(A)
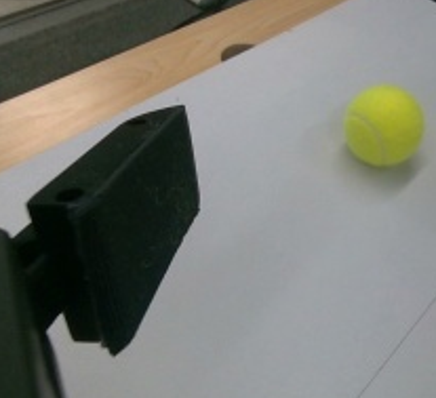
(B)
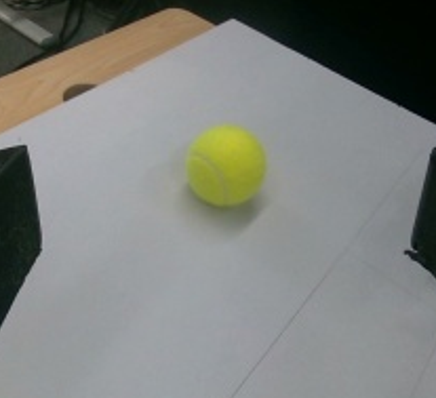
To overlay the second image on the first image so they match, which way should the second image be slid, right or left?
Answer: right
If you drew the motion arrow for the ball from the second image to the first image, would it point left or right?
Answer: right
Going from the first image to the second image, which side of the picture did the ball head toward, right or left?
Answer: left
